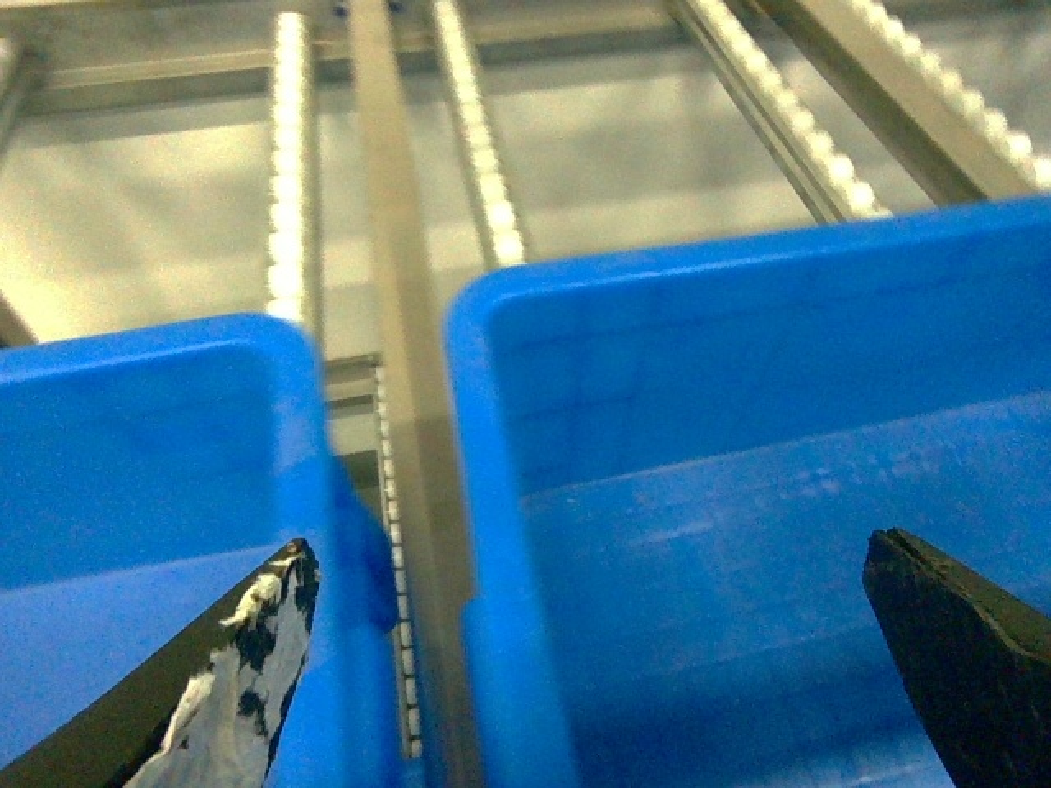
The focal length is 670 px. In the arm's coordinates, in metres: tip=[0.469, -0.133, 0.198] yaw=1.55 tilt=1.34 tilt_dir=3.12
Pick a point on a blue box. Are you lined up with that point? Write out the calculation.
Blue box: at (739, 329)
Spot straight below the gripper: (583, 747)
Gap right in the image: about 0.075 m
Gap up in the image: about 0.170 m
Image right, in the arm's axes = (cos(yaw), sin(yaw)) = (cos(1.55), sin(1.55)) = (0.021, 1.000)
Image up, in the arm's axes = (-sin(yaw), cos(yaw)) = (-1.000, 0.021)
Move = gap right * image right + gap up * image up = 0.075 * (0.021, 1.000) + 0.170 * (-1.000, 0.021) = (-0.168, 0.079) m
Goal = tip + move = (0.469, -0.133) + (-0.168, 0.079) = (0.301, -0.054) m
Length of the move = sqrt((-0.168)^2 + 0.079^2) = 0.186 m
Lined up (within 0.02 m)? 0.186 >= 0.02, so no
